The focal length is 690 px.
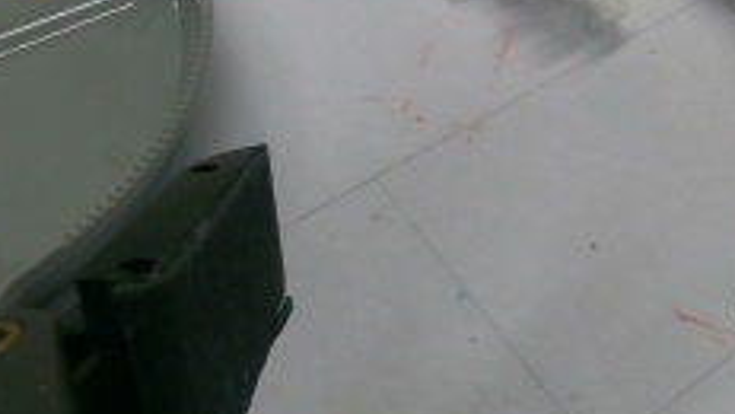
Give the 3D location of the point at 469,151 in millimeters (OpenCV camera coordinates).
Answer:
(29, -15, 193)

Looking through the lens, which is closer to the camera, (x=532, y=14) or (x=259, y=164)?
(x=259, y=164)

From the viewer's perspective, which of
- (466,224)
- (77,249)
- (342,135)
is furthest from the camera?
(342,135)

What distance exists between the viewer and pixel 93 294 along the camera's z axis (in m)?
0.08

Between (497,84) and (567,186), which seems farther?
(497,84)

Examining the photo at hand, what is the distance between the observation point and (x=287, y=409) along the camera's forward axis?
0.16 m

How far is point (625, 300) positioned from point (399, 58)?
102 millimetres

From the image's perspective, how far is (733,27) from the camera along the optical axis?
0.680 ft

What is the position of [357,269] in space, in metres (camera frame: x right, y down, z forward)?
(-0.002, 0.016, 0.176)

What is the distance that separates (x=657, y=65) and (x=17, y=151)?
185mm

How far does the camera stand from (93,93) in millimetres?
219

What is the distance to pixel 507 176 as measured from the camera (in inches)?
7.33

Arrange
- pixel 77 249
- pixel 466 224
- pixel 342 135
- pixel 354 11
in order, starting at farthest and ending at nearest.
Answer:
pixel 354 11
pixel 342 135
pixel 466 224
pixel 77 249

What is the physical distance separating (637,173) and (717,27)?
0.07 m

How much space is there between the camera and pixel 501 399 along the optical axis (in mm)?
151

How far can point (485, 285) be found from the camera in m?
0.17

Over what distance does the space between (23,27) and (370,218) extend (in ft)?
0.43

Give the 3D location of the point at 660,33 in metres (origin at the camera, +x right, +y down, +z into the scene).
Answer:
(0.092, -0.055, 0.210)

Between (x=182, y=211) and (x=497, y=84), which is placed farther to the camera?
(x=497, y=84)

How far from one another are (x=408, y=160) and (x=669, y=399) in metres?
0.09

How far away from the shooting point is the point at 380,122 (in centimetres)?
20.3

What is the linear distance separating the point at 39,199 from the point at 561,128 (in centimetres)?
14.3

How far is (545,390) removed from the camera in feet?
0.49
